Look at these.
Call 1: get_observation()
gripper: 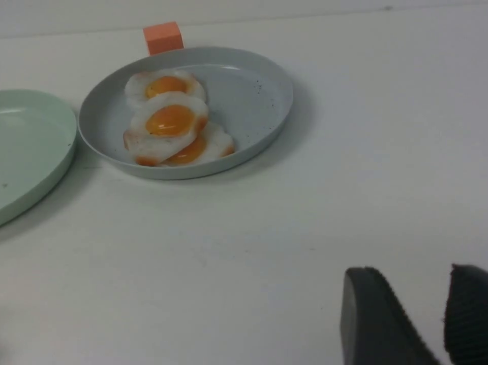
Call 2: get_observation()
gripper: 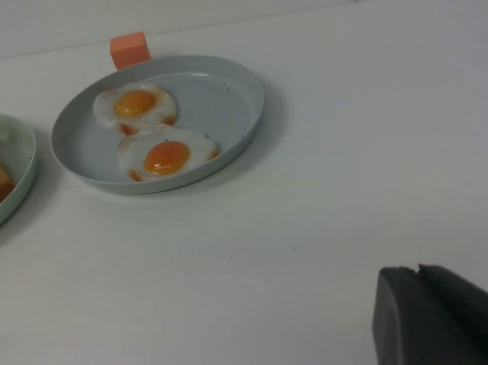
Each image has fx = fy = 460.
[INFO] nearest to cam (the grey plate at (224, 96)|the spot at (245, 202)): spot at (245, 202)
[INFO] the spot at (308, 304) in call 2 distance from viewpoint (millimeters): 263
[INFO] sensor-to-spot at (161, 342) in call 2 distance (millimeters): 258
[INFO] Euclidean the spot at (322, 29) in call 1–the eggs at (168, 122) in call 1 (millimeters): 241
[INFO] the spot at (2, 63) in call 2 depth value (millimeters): 565
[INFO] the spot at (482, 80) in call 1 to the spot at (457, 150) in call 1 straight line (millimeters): 104
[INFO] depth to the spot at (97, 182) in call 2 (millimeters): 341
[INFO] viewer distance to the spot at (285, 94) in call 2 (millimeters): 422
